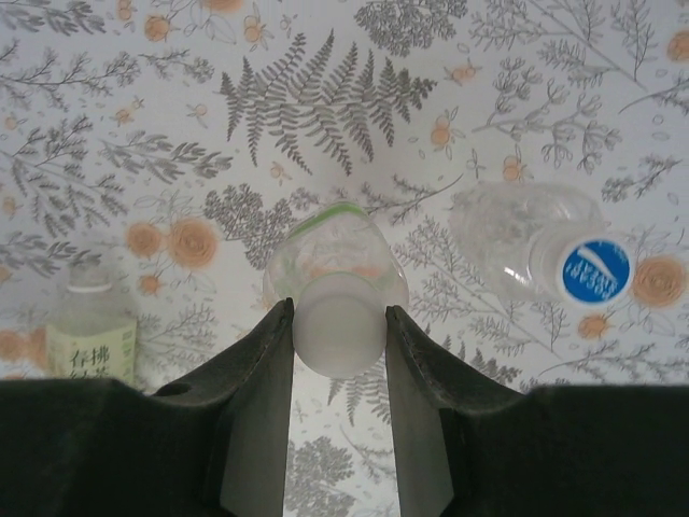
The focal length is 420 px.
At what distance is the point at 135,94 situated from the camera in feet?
1.06

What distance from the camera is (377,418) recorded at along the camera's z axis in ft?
1.18

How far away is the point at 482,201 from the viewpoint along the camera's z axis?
0.31 meters

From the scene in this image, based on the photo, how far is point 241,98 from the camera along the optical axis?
1.037ft

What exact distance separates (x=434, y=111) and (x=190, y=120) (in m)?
0.18

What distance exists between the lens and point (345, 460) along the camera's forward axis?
1.213 ft

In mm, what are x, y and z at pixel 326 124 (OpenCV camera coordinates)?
(-15, -98, 314)

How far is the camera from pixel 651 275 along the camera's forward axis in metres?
0.31

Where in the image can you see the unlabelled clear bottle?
[511, 231]

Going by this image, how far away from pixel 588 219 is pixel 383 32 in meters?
0.20

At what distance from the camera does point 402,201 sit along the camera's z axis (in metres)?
0.32

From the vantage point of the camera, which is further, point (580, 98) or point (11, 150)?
point (11, 150)

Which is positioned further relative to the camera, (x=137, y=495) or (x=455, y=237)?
(x=455, y=237)

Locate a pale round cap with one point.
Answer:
(339, 335)

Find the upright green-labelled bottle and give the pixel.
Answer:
(335, 231)

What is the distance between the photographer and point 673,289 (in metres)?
0.31

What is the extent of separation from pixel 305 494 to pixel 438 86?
1.187ft

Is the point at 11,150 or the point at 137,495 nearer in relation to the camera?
the point at 137,495

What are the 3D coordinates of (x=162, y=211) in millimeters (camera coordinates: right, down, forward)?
(-149, -37, 341)

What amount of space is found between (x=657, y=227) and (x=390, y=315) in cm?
27.6

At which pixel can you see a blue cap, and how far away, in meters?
(593, 269), 0.157 meters
